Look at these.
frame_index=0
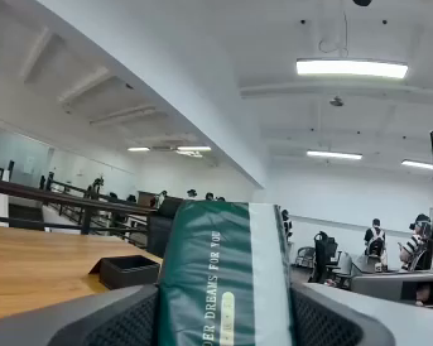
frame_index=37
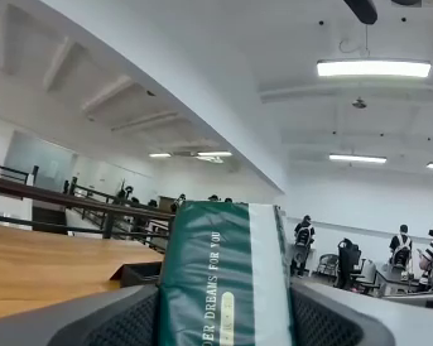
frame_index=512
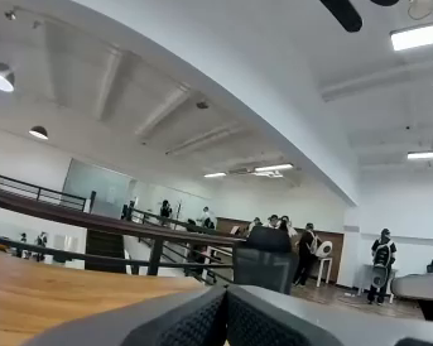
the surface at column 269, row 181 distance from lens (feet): 20.6
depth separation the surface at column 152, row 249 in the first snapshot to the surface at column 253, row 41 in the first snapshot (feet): 3.0
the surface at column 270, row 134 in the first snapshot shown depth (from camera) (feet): 15.7
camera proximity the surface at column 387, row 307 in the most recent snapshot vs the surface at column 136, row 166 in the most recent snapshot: surface at column 387, row 307 in the most recent snapshot
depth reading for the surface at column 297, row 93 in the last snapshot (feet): 7.7
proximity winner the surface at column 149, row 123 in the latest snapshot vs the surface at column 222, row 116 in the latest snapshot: surface at column 222, row 116 in the latest snapshot
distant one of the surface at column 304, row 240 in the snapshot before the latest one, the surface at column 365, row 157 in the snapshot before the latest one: surface at column 304, row 240 in the snapshot before the latest one
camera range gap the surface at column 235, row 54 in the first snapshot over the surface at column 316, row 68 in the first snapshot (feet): 3.5
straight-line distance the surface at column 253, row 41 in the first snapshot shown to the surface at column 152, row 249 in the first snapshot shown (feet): 10.1
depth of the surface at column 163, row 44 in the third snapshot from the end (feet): 6.1
